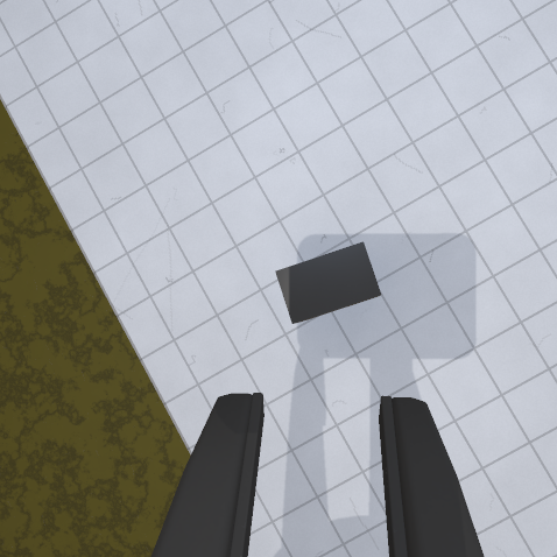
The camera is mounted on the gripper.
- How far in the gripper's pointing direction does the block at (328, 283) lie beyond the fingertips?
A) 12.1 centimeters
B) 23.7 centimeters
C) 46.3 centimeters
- A)
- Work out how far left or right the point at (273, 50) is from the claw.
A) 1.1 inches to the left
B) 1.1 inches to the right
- A)
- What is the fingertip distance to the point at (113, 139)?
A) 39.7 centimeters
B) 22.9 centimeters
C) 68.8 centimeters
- B)
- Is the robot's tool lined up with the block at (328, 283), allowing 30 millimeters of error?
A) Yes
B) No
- B)
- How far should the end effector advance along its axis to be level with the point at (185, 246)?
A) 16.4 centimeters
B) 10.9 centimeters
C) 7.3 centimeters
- A)
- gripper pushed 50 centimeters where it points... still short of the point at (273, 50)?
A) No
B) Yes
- A)
